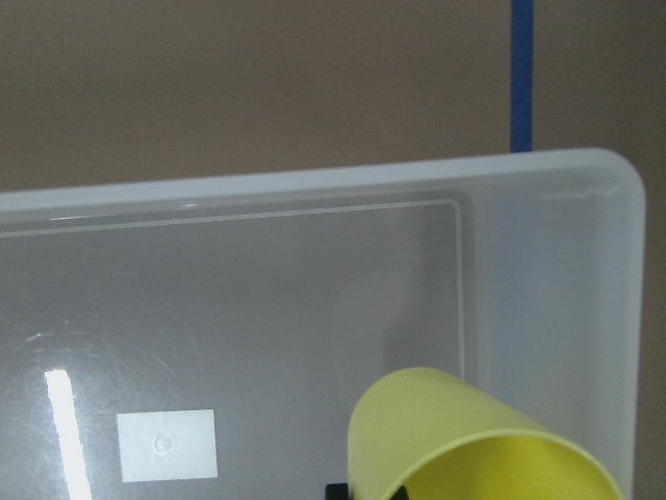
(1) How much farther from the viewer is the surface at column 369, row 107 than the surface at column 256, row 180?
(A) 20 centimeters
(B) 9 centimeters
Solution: (B)
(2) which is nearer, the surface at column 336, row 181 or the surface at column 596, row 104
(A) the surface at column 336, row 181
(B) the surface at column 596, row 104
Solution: (A)
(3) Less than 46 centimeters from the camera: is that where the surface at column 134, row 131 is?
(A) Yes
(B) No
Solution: (A)
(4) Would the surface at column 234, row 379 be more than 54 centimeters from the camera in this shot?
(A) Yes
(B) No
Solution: (B)
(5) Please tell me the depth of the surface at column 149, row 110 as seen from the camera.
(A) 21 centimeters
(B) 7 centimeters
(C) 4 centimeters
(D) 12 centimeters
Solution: (A)
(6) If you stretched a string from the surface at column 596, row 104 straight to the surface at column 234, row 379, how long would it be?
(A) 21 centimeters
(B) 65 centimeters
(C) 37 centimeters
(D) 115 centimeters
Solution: (A)
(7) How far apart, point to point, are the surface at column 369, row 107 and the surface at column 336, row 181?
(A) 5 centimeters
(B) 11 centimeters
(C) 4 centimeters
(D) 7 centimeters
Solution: (B)
